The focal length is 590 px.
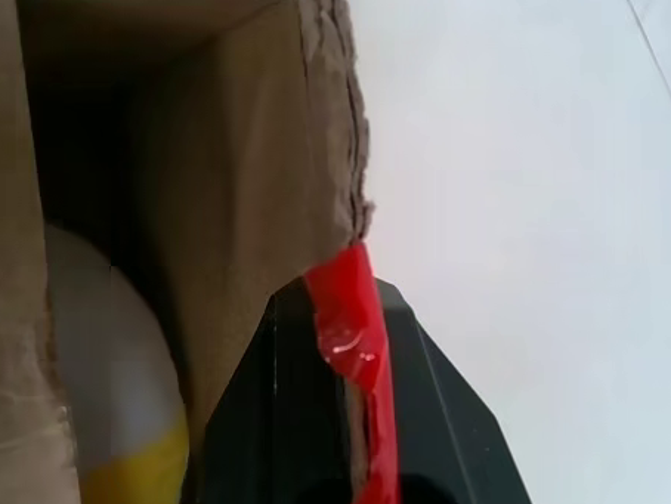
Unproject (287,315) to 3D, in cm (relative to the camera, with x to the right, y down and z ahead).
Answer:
(-0.6, 0.8, 7.3)

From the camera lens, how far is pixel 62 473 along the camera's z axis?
0.069 meters

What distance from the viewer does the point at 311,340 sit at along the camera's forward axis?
0.231 ft

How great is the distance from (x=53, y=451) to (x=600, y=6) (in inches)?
10.47

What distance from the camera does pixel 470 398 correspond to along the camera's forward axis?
0.229 feet

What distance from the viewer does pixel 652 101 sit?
0.255 m

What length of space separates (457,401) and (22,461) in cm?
5.1

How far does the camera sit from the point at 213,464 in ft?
0.194

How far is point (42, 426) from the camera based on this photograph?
0.066 meters

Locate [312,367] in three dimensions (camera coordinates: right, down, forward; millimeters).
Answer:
(-3, 13, 68)

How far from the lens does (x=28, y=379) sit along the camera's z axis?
6.5cm

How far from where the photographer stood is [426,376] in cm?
6.9

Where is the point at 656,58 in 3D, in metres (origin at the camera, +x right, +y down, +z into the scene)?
(0.137, -0.083, 0.257)

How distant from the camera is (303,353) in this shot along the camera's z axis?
0.227ft
